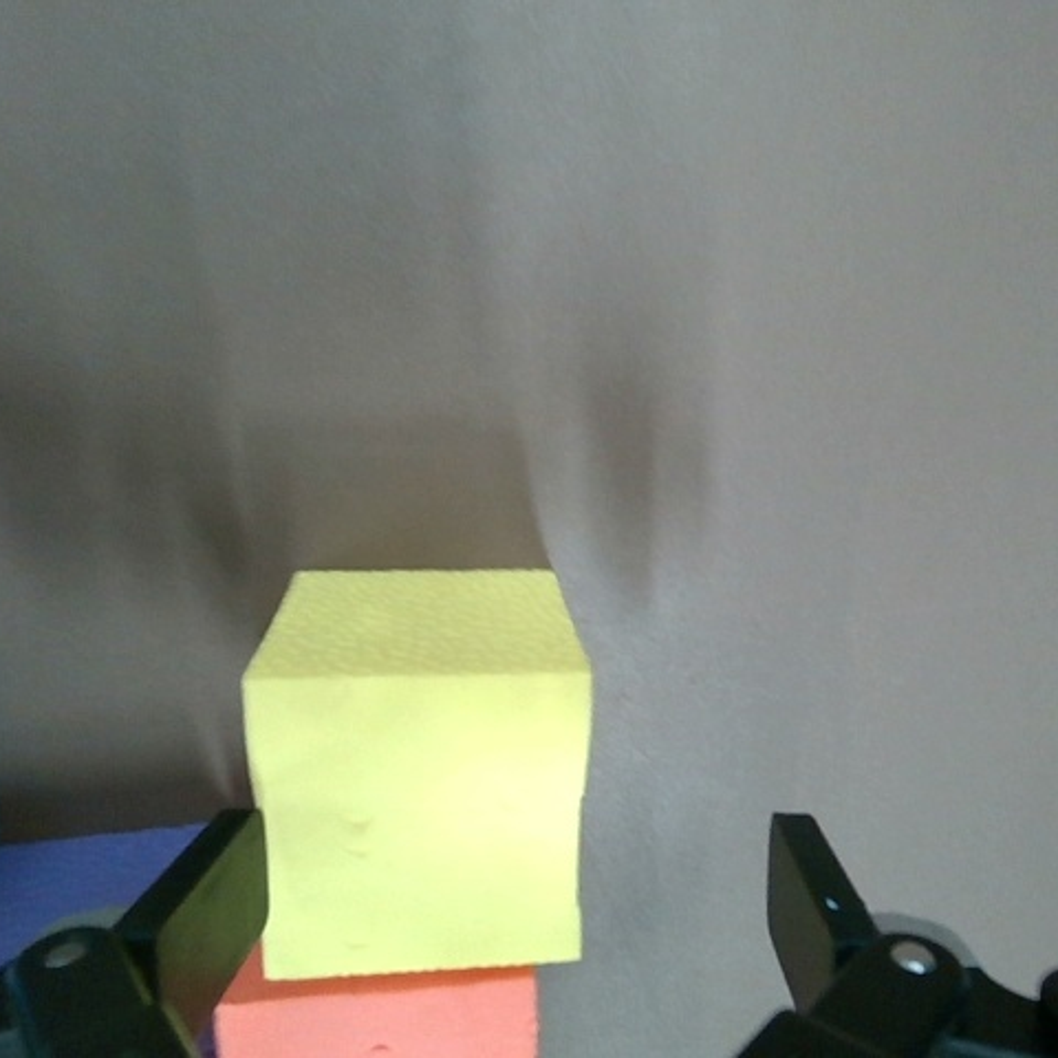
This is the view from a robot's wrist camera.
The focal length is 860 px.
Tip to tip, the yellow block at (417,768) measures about 8.2 centimeters.
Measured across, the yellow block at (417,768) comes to 5.7 centimeters.
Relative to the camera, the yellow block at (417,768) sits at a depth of 14.7 centimeters.
